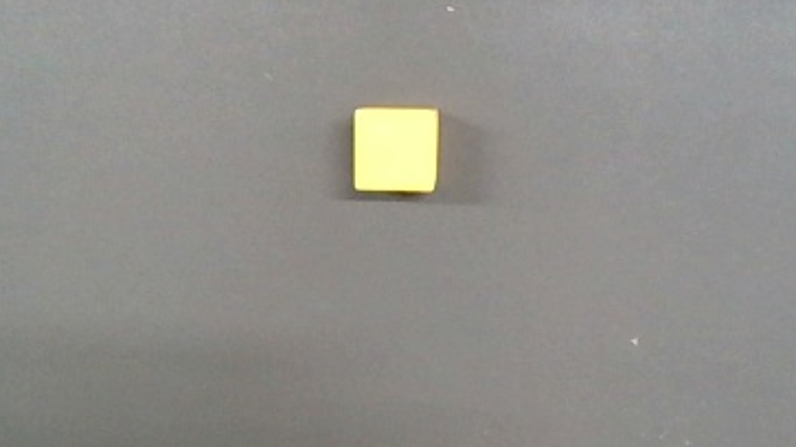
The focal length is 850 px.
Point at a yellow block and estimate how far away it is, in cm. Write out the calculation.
Location: (395, 136)
Opposite edges: (395, 108), (395, 191)
Apparent size = 191 − 108 = 83 px
Physical size ≈ 5.1 cm
Distance from the camera = focal length × physical size / apparent size = 850 × 5.1 / 83 = 52.2 cm
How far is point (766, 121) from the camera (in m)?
0.554
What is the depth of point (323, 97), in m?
0.570
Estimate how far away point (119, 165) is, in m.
0.590
